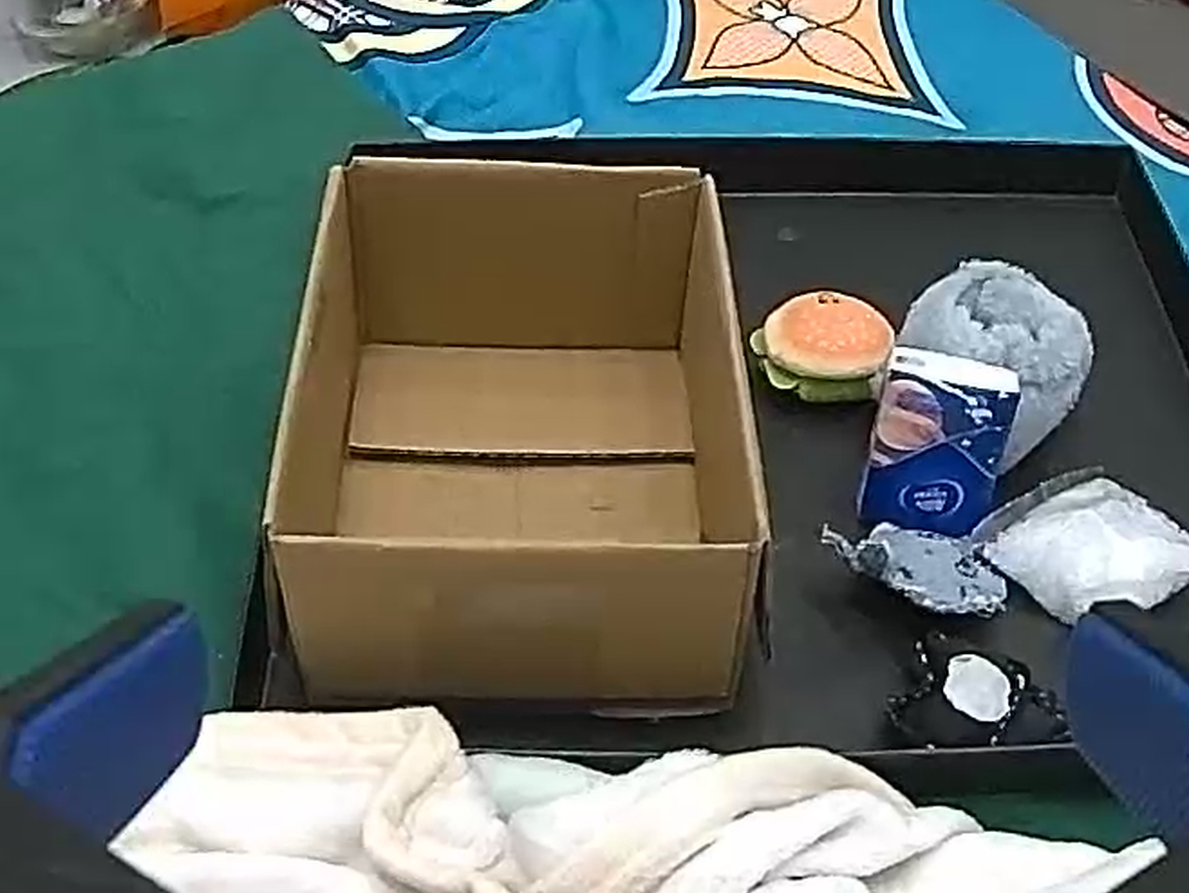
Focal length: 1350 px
> If you pull the white towel @ (364, 850) toward the centre of the photo, on which side of it are you, left or right?
right
> In an upside-down mirrored copy of this picture, flipped only top to bottom, which half holds the part of the black tray @ (864, 214): left or right?
right
